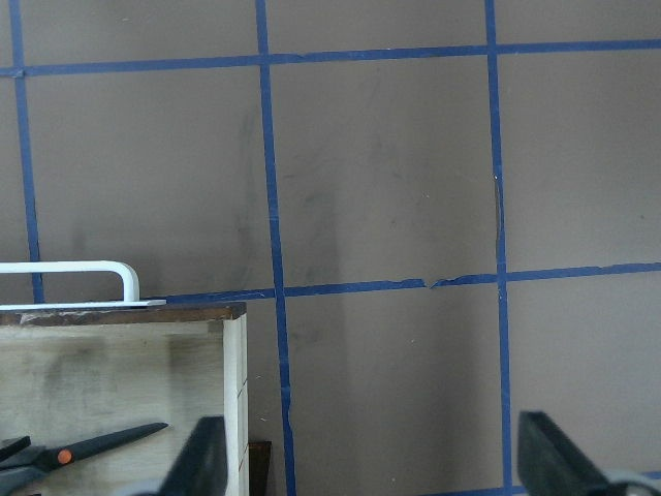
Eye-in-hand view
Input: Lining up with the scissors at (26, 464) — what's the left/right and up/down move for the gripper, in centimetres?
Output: left: 24 centimetres / down: 12 centimetres
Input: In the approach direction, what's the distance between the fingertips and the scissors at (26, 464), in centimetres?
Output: about 19 centimetres
